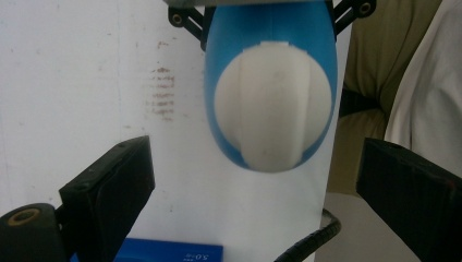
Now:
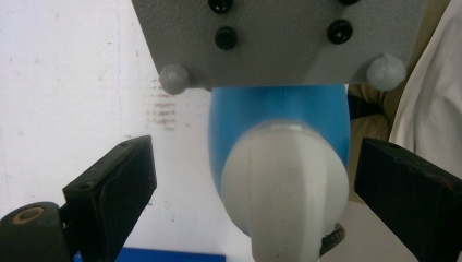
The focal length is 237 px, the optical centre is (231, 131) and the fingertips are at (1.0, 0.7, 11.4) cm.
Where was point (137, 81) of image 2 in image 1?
[137, 72]
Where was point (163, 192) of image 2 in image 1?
[161, 182]
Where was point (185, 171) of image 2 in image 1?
[183, 162]
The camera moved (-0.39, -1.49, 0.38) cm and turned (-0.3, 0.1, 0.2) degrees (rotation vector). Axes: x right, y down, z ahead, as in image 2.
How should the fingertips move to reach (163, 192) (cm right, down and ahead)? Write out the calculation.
Match in image 1: (161, 182)
Lens distortion: small
Corrected for the turn = (161, 182) rotated by (0.3, -0.1, -0.2) degrees = (161, 181)
Shift in y = 181 − 192 = -11 px
Pixels from centre = 181 − 131 = 50 px
Depth = (focal length × move down − pixels from centre × move ahead) ÷ shift = (237 × (-1.49) − 50 × 0.38) ÷ (-11) = (-353.13 − 19) ÷ (-11) = -372.13 ÷ (-11) = 33.8 cm
Right of the camera = (x − centre x) × depth ÷ focal length = (163 − 231) × 33.8 ÷ 237 = -9.7 cm
Down from the camera = (y − centre y) × depth ÷ focal length = (192 − 131) × 33.8 ÷ 237 = 8.7 cm
Offset = (right, down, depth) − fingertips = (-9.7, 8.7, 33.8) − (1.0, 0.7, 11.4) = (-10.7, 8.0, 22.4) cm
Between the fingers? no
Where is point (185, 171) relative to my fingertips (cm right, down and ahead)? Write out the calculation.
Match in image 1: (183, 162)
Lens distortion: small, but there's too little parallax to triangulate reliably
Estimated depth ≈ 33.4 cm
Right of the camera = (x − centre x) × depth ÷ focal length = (185 − 231) × 33.4 ÷ 237 = -6.5 cm
Down from the camera = (y − centre y) × depth ÷ focal length = (171 − 131) × 33.4 ÷ 237 = 5.6 cm
Offset = (right, down, depth) − fingertips = (-6.5, 5.6, 33.4) − (1.0, 0.7, 11.4) = (-7.5, 4.9, 22.0) cm
Between the fingers? no
